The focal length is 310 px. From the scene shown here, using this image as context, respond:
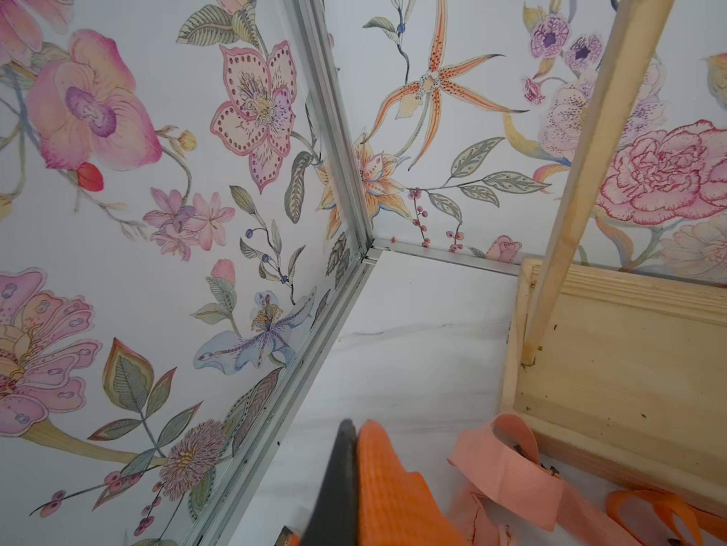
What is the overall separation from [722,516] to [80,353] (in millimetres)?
581

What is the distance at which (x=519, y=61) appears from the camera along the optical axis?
35.0 cm

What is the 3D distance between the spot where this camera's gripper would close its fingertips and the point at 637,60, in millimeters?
221

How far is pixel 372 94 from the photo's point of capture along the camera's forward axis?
448mm

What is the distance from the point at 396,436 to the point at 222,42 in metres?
0.47

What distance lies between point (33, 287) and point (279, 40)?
1.158 ft

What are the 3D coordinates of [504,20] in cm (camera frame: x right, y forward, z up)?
(15.5, 33.0, 25.9)

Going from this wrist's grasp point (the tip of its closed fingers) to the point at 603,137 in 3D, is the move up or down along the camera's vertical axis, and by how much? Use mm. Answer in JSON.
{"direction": "up", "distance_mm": 128}

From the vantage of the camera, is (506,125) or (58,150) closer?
(58,150)

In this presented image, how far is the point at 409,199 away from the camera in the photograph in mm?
555

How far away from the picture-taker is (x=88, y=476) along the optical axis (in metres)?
0.30

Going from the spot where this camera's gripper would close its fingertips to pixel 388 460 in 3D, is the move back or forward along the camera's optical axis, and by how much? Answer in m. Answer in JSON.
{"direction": "back", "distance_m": 0.019}

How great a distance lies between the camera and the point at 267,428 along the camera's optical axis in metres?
0.45

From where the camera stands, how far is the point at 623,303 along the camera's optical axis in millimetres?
428

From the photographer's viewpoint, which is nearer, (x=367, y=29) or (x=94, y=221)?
(x=94, y=221)

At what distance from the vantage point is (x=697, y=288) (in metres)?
0.38

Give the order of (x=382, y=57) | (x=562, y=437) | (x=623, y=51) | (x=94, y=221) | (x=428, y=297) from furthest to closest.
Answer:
1. (x=428, y=297)
2. (x=382, y=57)
3. (x=562, y=437)
4. (x=94, y=221)
5. (x=623, y=51)

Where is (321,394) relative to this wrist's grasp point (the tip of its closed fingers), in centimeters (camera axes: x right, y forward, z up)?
(-6.0, 34.8, -11.5)

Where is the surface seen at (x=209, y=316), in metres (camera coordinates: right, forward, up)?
(-0.193, 0.384, -0.051)

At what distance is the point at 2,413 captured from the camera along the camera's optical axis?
0.781 feet

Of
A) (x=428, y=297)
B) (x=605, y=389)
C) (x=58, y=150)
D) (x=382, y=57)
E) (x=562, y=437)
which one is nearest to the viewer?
(x=58, y=150)

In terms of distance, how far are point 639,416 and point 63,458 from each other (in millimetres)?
588

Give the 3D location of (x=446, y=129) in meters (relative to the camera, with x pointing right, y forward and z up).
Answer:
(0.121, 0.440, 0.194)

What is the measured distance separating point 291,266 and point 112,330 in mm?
246

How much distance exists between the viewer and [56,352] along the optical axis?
0.846ft

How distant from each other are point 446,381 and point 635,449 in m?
0.20

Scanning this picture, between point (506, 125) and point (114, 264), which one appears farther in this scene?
point (506, 125)
